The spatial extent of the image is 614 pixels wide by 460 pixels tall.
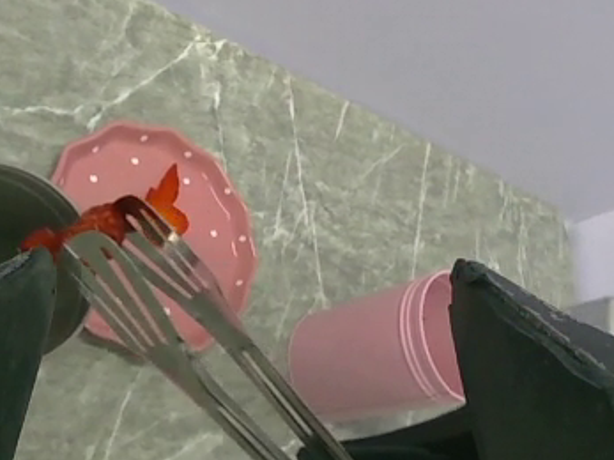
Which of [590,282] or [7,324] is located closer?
[7,324]

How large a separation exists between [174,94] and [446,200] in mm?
407

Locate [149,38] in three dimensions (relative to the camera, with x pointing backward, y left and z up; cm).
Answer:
(-64.0, 14.9, 18.2)

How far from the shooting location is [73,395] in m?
0.495

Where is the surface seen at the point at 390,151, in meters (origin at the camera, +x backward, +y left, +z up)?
(-0.846, -0.101, 0.097)

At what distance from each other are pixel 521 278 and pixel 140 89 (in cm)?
59.6

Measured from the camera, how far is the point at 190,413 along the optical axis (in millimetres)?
556

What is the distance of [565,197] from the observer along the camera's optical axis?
1070mm

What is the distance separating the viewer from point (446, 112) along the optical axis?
856 millimetres

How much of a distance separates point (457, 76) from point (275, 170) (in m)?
0.252

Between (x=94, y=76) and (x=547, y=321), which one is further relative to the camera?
(x=94, y=76)

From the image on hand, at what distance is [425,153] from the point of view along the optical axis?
0.900 m

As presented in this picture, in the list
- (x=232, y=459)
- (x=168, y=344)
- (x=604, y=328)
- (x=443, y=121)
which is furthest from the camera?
(x=443, y=121)

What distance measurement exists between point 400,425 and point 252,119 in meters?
0.345

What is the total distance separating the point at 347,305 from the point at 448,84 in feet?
1.060

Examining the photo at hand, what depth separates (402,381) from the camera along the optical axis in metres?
0.554

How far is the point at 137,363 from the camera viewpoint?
21.11 inches

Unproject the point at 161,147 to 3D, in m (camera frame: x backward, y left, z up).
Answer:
(-0.597, 0.127, 0.072)

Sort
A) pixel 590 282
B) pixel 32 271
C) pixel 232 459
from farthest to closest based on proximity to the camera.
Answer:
pixel 590 282, pixel 232 459, pixel 32 271

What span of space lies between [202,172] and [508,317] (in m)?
0.524

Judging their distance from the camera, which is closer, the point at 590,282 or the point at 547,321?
the point at 547,321

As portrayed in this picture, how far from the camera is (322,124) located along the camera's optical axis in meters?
0.775

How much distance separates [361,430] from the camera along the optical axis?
678 millimetres
